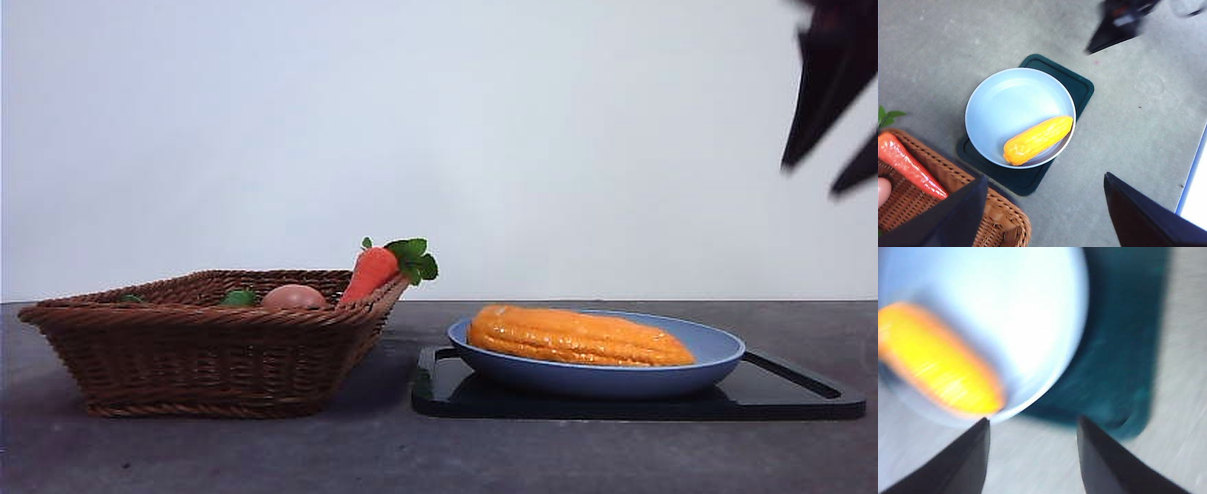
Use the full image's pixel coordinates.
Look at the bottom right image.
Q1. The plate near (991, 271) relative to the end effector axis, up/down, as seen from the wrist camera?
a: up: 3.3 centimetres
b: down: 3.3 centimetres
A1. a

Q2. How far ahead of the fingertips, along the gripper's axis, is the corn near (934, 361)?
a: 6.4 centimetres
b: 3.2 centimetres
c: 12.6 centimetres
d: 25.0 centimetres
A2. c

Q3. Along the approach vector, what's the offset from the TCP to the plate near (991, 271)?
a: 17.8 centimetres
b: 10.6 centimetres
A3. a

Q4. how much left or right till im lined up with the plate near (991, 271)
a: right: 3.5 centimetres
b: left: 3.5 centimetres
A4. b

